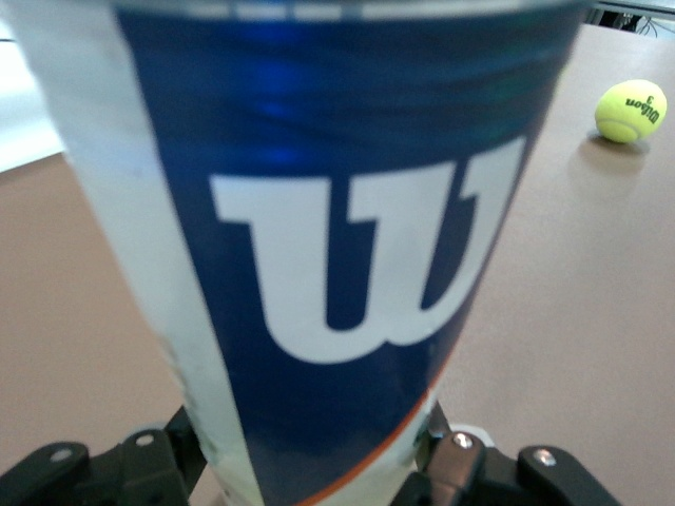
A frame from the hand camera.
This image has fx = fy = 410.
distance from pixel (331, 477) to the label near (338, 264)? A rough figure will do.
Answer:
Roughly 7 centimetres
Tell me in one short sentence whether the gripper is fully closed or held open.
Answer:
The gripper is held open, with its black fingers apart around an object.
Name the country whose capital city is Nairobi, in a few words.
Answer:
Kenya
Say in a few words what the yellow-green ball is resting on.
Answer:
A flat beige surface
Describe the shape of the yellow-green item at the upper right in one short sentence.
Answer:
It is round like a sphere.
